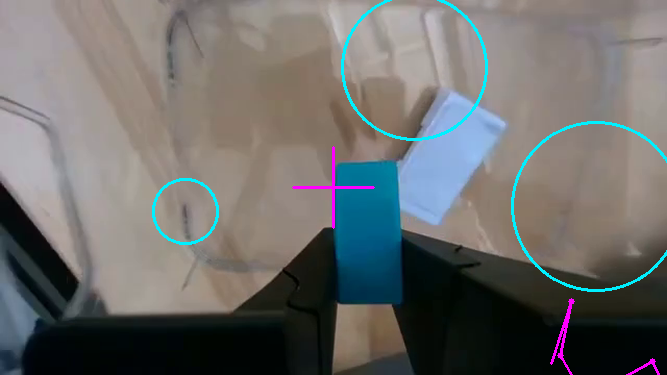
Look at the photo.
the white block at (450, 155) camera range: 16.7 cm.
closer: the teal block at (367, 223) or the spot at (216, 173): The teal block at (367, 223).
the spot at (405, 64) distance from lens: 16.7 cm.
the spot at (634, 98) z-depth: 18.6 cm.
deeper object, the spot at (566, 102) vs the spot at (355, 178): The spot at (566, 102).
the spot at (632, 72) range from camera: 18.0 cm.
